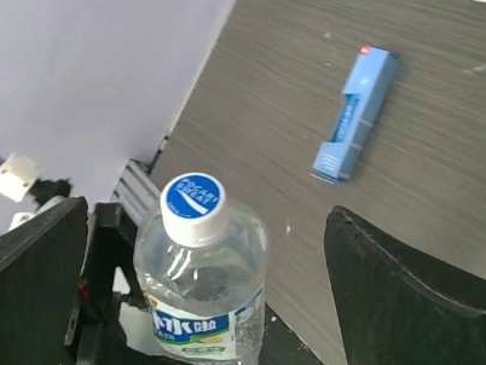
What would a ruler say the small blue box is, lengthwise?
166 millimetres

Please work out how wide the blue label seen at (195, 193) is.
24 millimetres

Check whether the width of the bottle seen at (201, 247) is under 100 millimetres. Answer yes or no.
yes

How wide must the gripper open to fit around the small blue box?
40 millimetres

